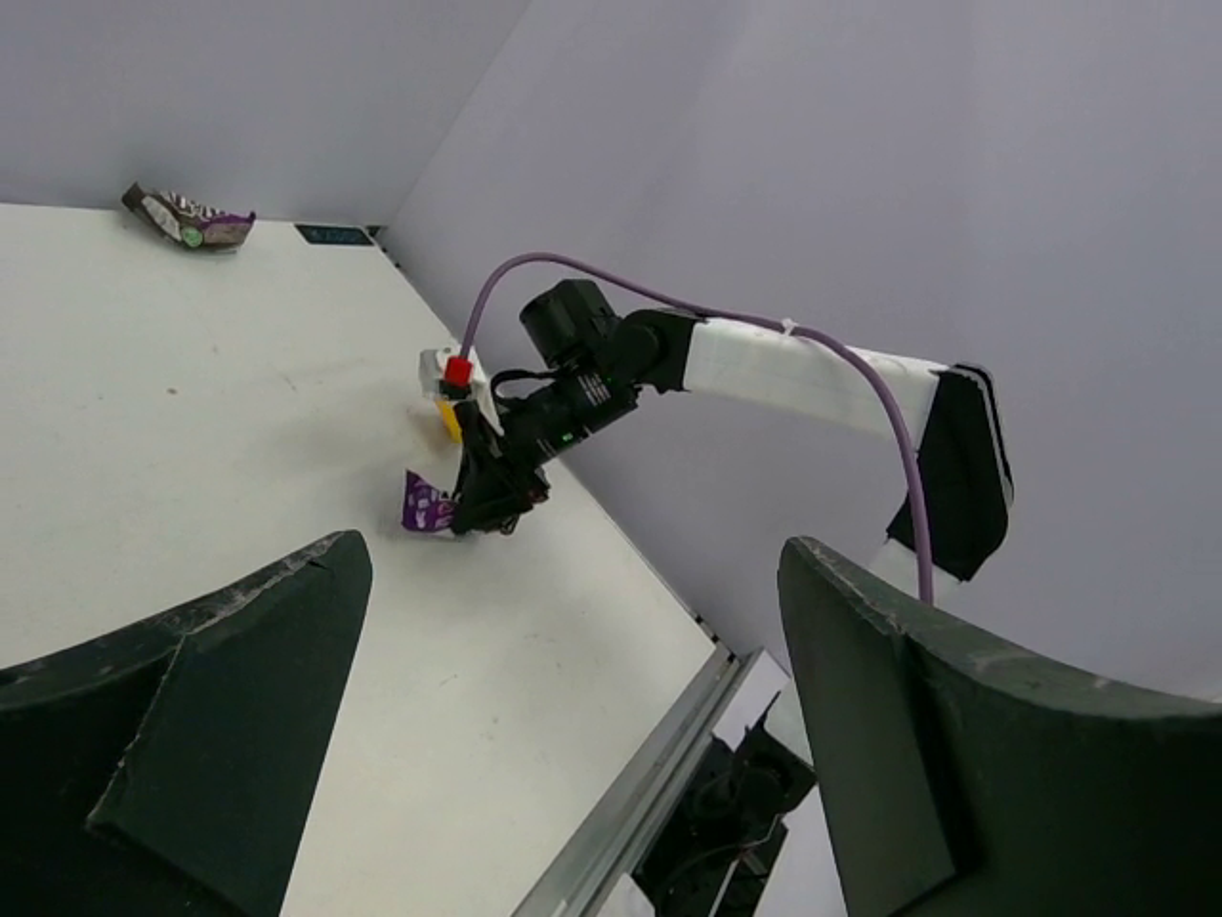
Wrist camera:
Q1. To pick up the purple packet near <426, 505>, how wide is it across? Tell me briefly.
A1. The purple packet near <426, 505> is roughly 0.042m across.

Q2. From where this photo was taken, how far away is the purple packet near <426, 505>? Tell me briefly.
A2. Looking through the camera, the purple packet near <426, 505> is about 0.666m away.

